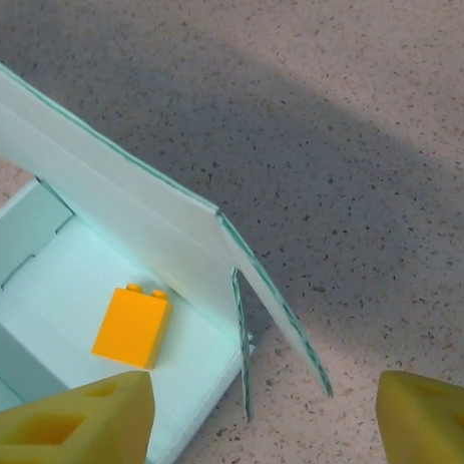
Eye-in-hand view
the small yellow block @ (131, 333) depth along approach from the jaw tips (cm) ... 10.1
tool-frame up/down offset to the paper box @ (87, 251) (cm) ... down 4.1
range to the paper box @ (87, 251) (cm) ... 24.7
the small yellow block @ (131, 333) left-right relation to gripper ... left
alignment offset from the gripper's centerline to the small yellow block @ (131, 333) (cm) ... left 7.1, down 6.5
